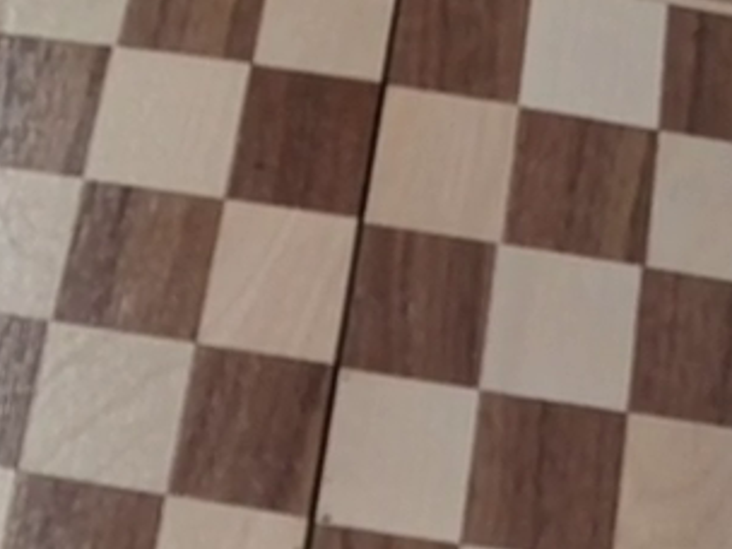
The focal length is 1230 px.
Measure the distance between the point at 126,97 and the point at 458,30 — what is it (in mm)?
72

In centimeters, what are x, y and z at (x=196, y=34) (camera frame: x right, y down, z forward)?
(-3.6, -5.1, 26.1)

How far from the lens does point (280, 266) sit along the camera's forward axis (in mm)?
246

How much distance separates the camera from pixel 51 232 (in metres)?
0.248

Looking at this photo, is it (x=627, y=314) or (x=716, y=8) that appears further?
(x=716, y=8)

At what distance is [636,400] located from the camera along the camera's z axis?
9.47 inches

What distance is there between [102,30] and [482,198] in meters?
0.089

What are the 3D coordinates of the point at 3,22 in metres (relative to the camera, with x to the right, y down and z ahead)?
(-0.079, -0.055, 0.261)

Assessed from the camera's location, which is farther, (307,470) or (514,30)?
(514,30)

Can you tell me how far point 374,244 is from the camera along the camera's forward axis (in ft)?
0.814

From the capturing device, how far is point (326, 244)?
9.76 inches

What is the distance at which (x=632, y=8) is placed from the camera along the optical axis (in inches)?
10.43

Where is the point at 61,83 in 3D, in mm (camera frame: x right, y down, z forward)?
(-65, -41, 257)

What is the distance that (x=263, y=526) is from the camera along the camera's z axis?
23.2 cm

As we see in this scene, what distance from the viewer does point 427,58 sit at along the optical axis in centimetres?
26.0

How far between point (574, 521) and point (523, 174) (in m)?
0.072

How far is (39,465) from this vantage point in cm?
23.4

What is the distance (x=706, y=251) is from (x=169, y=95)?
0.116 m

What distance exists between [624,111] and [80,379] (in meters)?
0.126
